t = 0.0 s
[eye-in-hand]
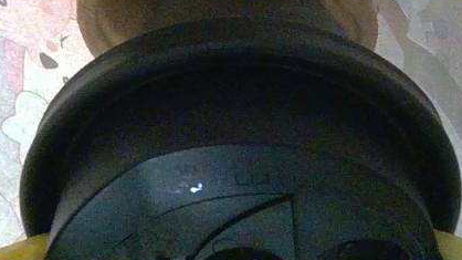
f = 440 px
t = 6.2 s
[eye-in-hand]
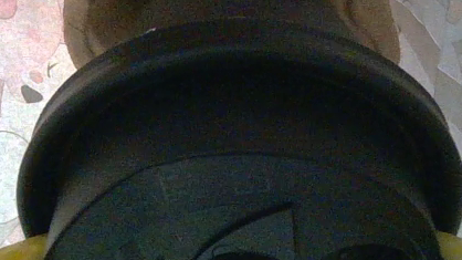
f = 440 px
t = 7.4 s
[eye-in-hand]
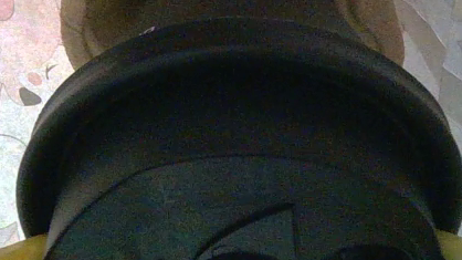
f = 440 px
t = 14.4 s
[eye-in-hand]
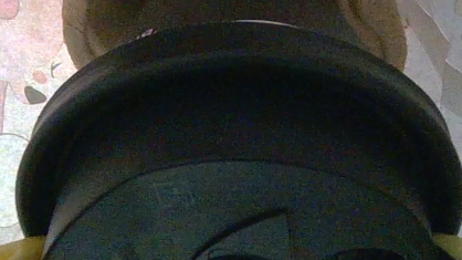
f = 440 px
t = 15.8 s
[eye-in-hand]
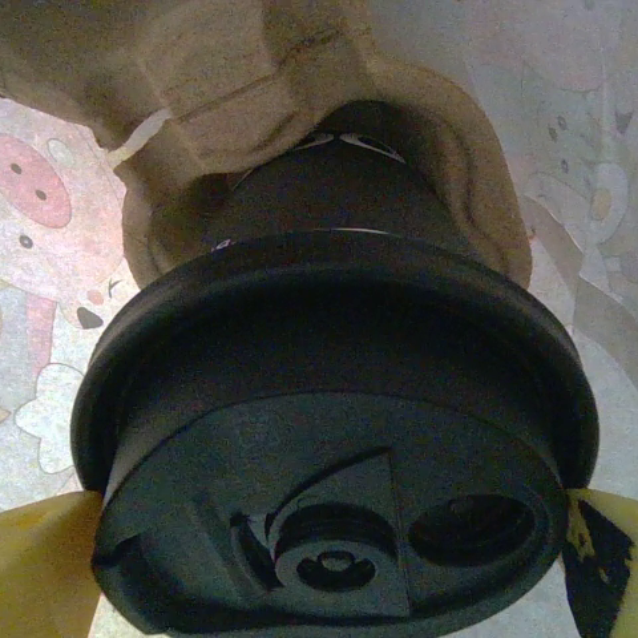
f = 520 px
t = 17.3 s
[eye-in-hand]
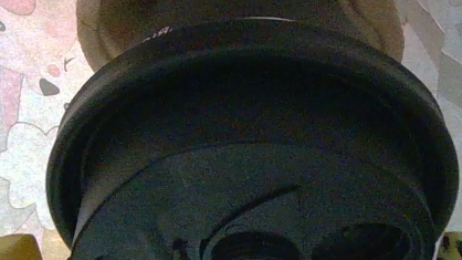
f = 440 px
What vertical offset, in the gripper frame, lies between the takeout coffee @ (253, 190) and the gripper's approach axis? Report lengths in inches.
up: 1.1

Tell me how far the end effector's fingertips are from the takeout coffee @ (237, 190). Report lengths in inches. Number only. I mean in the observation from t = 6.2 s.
1.5

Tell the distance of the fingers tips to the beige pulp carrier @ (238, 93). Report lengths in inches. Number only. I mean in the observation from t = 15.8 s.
3.6

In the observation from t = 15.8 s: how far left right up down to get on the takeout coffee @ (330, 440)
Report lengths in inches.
left: 0.0 / up: 1.1

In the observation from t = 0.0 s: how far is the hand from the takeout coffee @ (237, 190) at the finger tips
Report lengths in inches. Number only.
1.5

